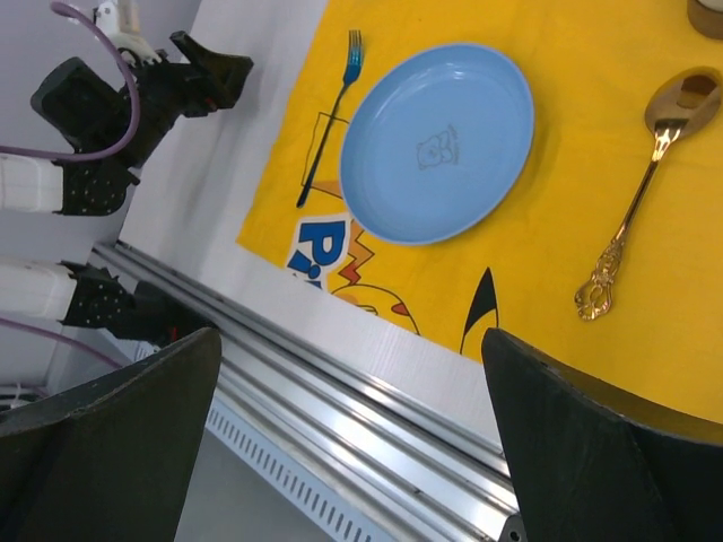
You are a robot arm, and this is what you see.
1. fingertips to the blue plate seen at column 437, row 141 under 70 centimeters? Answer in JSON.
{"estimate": true}
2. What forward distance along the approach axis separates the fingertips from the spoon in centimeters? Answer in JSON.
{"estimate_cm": 21.7}
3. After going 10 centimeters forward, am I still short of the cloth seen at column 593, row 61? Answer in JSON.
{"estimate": true}
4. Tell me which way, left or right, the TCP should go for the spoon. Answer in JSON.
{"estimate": "right"}
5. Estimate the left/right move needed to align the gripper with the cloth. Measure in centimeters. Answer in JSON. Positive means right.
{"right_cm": 19.7}
